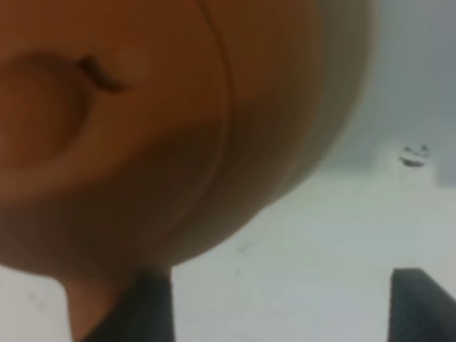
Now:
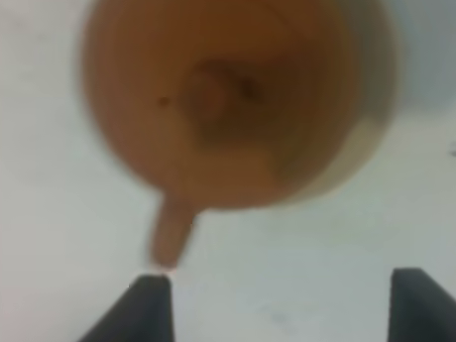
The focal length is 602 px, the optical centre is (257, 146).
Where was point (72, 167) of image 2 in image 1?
out of view
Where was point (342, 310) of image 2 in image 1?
out of view
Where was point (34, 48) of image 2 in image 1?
out of view
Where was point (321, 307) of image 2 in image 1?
out of view
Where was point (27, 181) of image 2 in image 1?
out of view
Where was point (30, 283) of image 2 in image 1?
out of view
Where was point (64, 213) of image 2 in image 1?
out of view
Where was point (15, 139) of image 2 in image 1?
out of view
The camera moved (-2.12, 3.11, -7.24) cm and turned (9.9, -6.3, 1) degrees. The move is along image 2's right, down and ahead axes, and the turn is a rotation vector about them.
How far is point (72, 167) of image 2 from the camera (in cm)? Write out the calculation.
Match in image 1: out of view, so can't triangulate
Depth by eye ≈ 25.6 cm
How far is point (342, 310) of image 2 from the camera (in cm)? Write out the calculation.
Match in image 1: out of view, so can't triangulate
Depth by eye ≈ 24.9 cm
